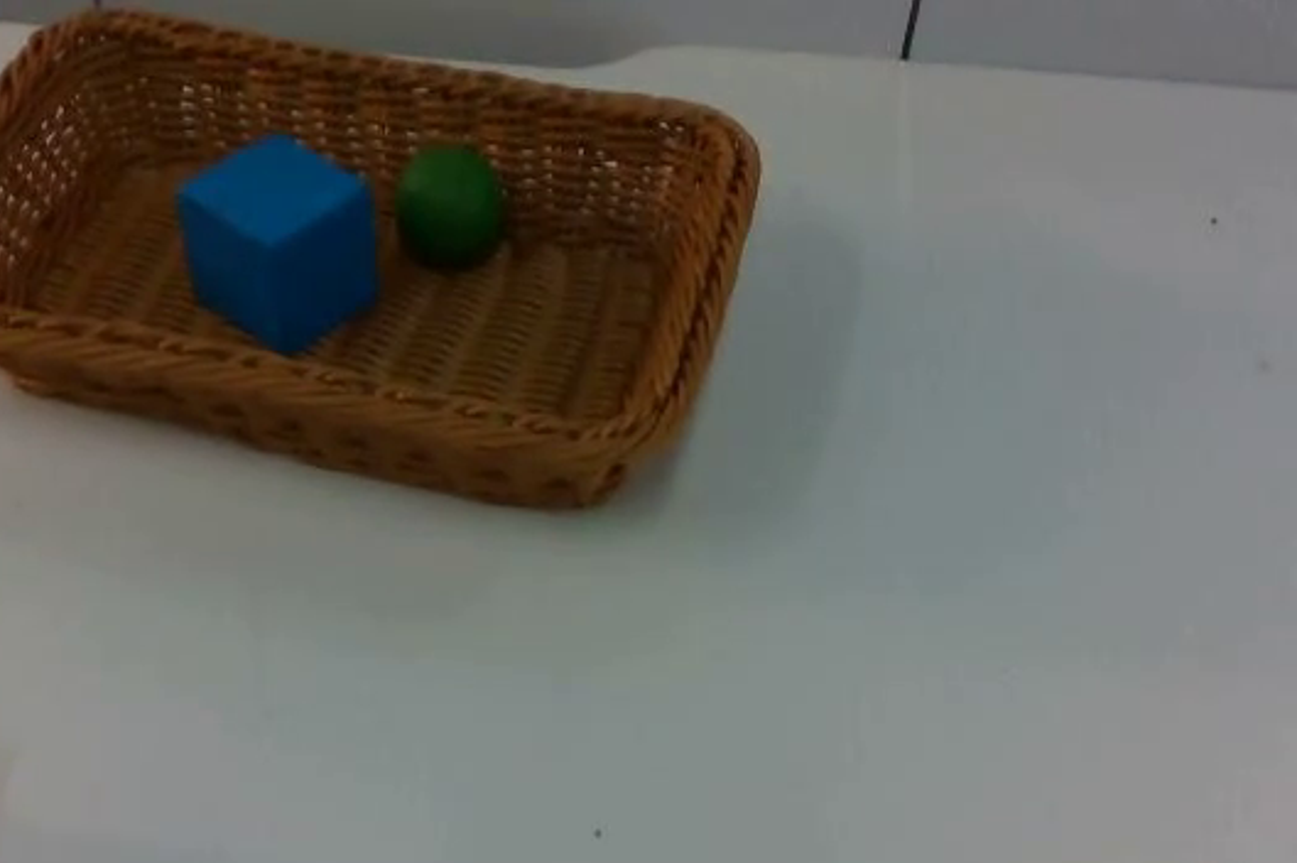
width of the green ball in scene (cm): 4.3
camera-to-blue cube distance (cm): 52.3
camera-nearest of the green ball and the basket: basket
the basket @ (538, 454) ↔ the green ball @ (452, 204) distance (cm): 15.5
